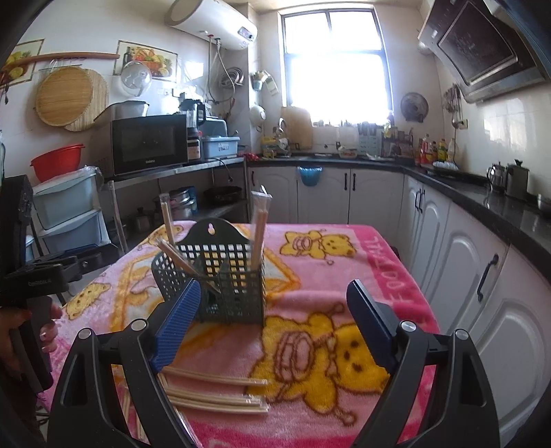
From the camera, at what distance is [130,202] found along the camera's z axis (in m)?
1.121

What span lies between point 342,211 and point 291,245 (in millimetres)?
1086

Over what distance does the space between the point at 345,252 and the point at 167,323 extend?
1.686 ft

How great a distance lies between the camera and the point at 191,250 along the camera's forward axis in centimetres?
35.2

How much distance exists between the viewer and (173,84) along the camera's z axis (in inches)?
48.46

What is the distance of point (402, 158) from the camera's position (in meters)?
1.443

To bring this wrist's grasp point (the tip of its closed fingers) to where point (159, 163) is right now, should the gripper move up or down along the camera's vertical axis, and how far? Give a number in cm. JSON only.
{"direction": "up", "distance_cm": 33.3}

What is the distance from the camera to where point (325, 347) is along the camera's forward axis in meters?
0.264

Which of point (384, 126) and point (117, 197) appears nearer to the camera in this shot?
point (117, 197)

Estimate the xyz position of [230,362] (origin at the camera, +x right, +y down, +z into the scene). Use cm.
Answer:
(-6.0, 18.9, 24.8)

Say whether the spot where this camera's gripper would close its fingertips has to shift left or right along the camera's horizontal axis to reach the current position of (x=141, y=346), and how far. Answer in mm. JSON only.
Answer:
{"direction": "left", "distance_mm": 50}

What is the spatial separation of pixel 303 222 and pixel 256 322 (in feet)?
4.695

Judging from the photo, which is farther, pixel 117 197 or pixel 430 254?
pixel 117 197

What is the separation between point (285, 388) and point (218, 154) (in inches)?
58.83

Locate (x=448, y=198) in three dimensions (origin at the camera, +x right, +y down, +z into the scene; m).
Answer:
(0.645, -0.105, 0.572)

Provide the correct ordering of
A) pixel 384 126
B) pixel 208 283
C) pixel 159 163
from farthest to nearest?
pixel 384 126 > pixel 159 163 > pixel 208 283

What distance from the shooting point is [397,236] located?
4.681 feet

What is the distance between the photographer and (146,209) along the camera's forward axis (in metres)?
1.201

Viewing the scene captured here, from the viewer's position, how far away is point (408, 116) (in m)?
1.476

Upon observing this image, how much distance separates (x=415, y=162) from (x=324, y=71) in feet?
4.321

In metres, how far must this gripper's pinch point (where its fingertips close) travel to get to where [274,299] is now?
0.260

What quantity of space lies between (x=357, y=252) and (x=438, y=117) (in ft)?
6.278

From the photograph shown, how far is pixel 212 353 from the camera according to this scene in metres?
0.260

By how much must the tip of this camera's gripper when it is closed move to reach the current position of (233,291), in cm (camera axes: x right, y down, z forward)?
(-5.9, 5.7, 16.7)

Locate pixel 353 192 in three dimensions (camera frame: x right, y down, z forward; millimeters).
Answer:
(588, -253, 1463)

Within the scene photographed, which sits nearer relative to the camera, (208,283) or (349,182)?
(208,283)

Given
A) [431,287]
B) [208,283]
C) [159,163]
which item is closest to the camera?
[208,283]
